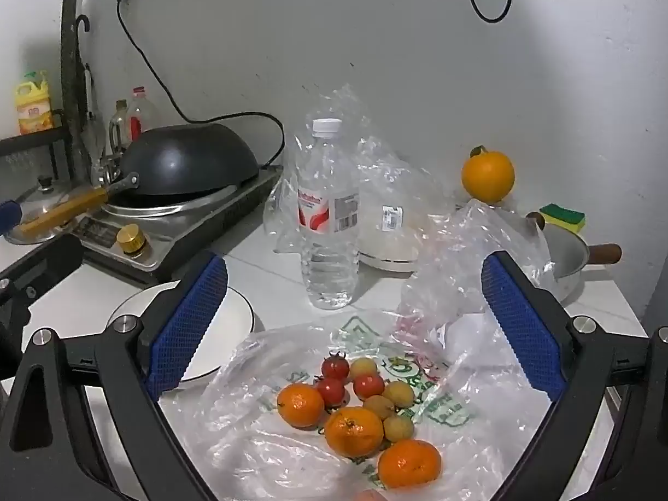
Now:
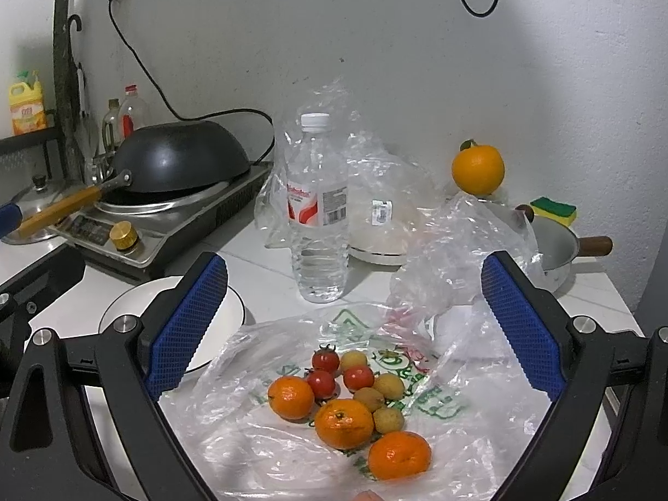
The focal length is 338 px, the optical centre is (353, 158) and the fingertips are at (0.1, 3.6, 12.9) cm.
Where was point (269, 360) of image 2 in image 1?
[278, 367]
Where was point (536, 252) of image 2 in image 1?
[548, 261]
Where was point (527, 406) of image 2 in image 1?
[537, 414]
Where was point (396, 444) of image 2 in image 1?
[407, 452]
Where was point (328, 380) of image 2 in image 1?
[338, 388]
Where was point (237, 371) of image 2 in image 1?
[246, 378]
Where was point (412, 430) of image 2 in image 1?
[422, 438]
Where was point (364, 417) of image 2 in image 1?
[375, 425]
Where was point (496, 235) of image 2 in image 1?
[508, 244]
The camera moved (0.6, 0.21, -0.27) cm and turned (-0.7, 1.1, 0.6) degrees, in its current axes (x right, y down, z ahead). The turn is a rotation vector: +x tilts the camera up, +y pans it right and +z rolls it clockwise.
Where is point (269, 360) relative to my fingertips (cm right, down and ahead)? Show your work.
Match in image 1: (278, 367)
Lens distortion: too large to triangulate
Estimated depth ~ 27.3 cm
Right of the camera ~ -8.0 cm
Down from the camera ~ 19.3 cm
Offset = (right, down, depth) - fingertips = (-8.0, 19.3, 27.3) - (0.1, 3.6, 12.9) = (-8.1, 15.7, 14.4) cm
If I closed now, would that point be between the fingertips? no
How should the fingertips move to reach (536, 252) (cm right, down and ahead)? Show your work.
Match in image 1: (548, 261)
Lens distortion: too large to triangulate
Estimated depth ~ 25.6 cm
Right of the camera ~ 16.0 cm
Down from the camera ~ 8.3 cm
Offset = (right, down, depth) - fingertips = (16.0, 8.3, 25.6) - (0.1, 3.6, 12.9) = (15.9, 4.7, 12.7) cm
If I closed now, would that point be between the fingertips? no
